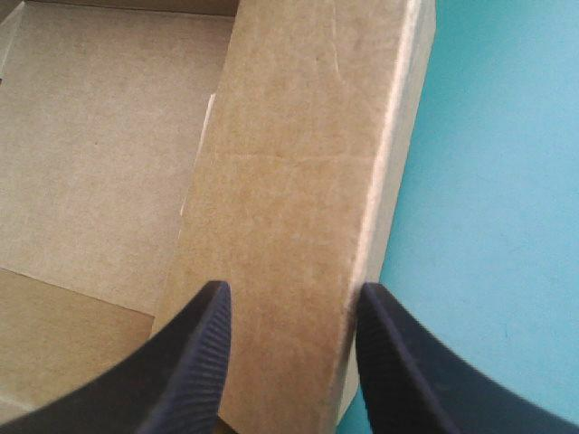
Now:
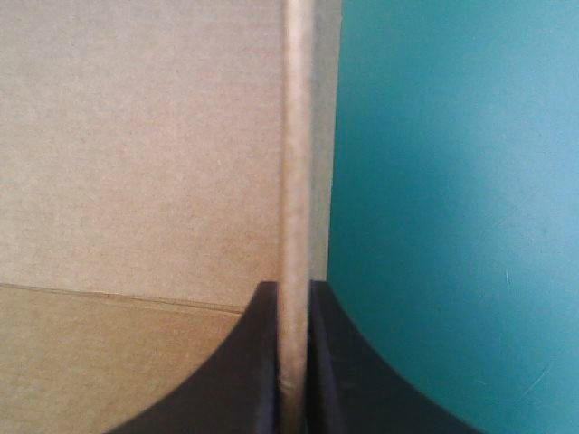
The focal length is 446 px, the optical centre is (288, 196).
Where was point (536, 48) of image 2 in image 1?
[534, 88]
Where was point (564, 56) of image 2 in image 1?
[564, 100]
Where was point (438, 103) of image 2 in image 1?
[427, 120]
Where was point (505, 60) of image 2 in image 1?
[502, 93]
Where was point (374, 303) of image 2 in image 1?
hidden
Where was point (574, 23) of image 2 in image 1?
[573, 73]
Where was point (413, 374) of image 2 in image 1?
out of view
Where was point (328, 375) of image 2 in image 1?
on the gripper
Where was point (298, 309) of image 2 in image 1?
moved
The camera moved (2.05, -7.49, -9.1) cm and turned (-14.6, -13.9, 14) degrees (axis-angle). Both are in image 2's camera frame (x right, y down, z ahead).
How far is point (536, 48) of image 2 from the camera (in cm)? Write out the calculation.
Same point in image 1: (534, 88)
Lens distortion: small
With the camera's turn undone = (534, 88) rotated by (14.6, 13.9, -14) degrees = (686, -176)
Disparity in y = -176 - 48 = -224 px
Pixels from centre = -176 - 196 = -372 px
Depth = (focal length * move down - pixels from centre * move ahead) / disparity = (446 * (-7.49) - (-372) * (-9.1)) / (-224) = (-3340.54 - 3385.2) / (-224) = -6725.74 / (-224) = 30.0 cm
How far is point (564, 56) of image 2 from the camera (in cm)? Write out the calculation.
Same point in image 1: (564, 100)
Lens distortion: small
With the camera's turn undone = (564, 100) rotated by (14.6, 13.9, -14) degrees = (735, -176)
Disparity in y = -176 - 56 = -232 px
Pixels from centre = -176 - 196 = -372 px
Depth = (focal length * move down - pixels from centre * move ahead) / disparity = (446 * (-7.49) - (-372) * (-9.1)) / (-232) = (-3340.54 - 3385.2) / (-232) = -6725.74 / (-232) = 29.0 cm
